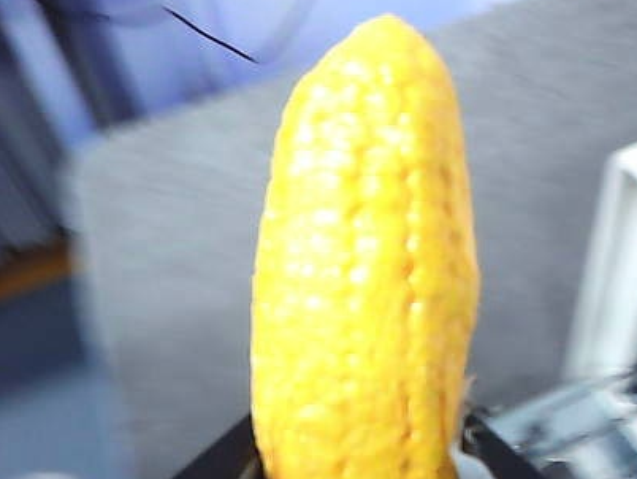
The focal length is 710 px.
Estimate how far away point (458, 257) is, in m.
0.102
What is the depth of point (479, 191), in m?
0.567
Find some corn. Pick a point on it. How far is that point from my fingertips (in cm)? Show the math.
Where the fingertips would meet: at (362, 425), depth ≈ 13.4 cm
Corn: at (366, 262), depth ≈ 9.6 cm
Forward = object depth - fingertip depth = 9.6 - 13.4 = -3.8 cm
Right of the fingertips ≈ 0.1 cm
Down from the fingertips ≈ -2.9 cm
Distance = sqrt(forward^2 + right^2 + down^2) = sqrt((-3.8)^2 + 0.1^2 + (-2.9)^2) = 4.8 cm
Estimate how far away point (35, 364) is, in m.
1.699
